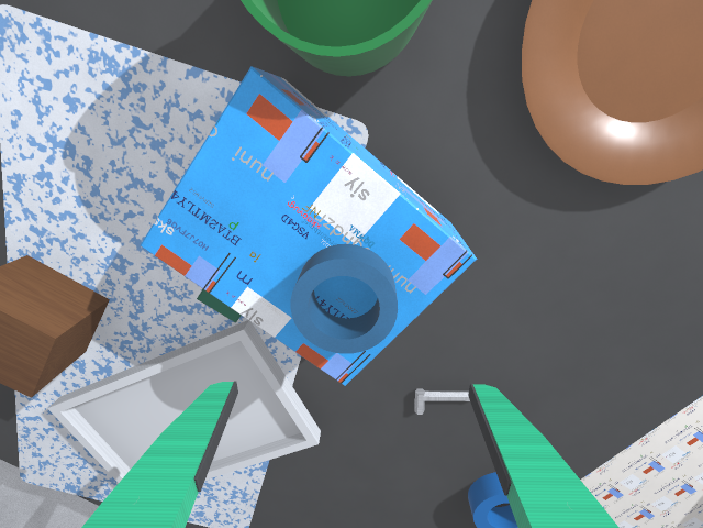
Q1. Which is farther away in this picture, the box at column 296, row 210 or the hex key at column 437, row 396?
A1. The hex key

Q2. Which is farther away in this picture, the plate at column 617, row 86 or the tray at column 171, row 391?
A2. The tray

Q3. Which is farther away in this picture, the spot at column 543, row 408 or the spot at column 12, row 35?
A3. The spot at column 543, row 408

Q4. Which is farther away in this picture, the spot at column 535, row 385 or the block at column 43, row 323?
A4. The spot at column 535, row 385

Q5. Is the spot at column 526, row 326 less than 40 centimeters out from the lens? Write 1 for yes and 0 for no.
A5. 1

